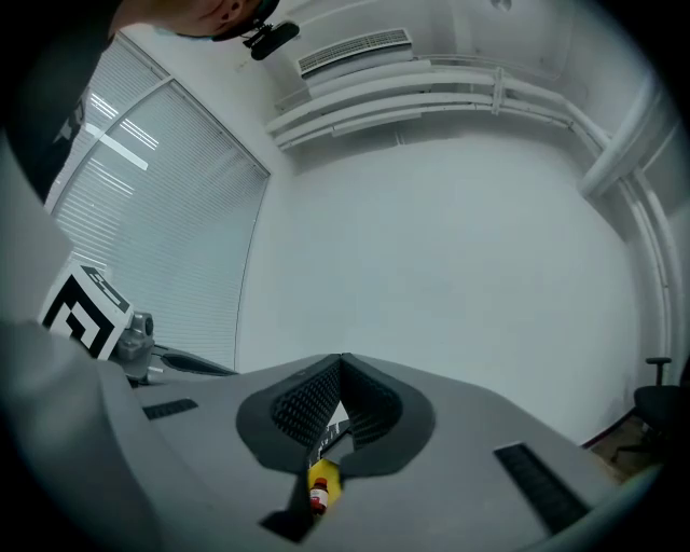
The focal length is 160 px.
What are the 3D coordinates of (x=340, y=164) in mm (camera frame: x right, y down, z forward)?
(-51, -1068, 1405)

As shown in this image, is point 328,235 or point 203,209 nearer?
point 203,209

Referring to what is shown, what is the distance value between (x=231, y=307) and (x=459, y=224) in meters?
1.554

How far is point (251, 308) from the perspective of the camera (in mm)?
1032

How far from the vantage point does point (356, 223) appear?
1145mm

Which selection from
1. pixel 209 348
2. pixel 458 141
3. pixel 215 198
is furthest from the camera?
pixel 458 141

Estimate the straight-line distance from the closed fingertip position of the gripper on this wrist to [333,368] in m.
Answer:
0.018

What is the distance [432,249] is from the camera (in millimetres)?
909

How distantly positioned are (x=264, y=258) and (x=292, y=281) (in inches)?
11.52

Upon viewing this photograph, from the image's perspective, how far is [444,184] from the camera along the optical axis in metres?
0.988

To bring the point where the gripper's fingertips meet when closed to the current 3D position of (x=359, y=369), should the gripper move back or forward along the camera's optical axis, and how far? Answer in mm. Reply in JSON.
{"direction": "back", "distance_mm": 27}

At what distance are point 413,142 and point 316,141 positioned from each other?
1208 mm

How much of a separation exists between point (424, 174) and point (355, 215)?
63.8 cm

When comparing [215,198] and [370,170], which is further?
[370,170]

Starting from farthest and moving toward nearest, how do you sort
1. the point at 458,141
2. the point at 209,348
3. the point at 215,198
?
the point at 458,141, the point at 215,198, the point at 209,348

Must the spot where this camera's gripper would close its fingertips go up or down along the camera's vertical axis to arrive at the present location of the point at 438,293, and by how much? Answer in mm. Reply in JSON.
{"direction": "down", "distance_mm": 56}

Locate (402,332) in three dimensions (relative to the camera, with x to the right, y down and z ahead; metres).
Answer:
(0.317, 0.323, 0.845)

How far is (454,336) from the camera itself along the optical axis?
74.0 cm

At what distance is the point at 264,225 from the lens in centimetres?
120.9

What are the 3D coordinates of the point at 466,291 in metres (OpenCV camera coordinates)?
(0.671, 0.096, 0.781)

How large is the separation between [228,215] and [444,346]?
1548 millimetres

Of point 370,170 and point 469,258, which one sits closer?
point 469,258

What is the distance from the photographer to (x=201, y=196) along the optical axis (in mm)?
750

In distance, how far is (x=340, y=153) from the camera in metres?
1.462

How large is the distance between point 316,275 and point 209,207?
847mm

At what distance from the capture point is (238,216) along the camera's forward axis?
3.299 feet

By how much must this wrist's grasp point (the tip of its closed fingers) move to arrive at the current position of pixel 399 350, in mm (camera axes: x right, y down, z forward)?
(304, 369, 716)
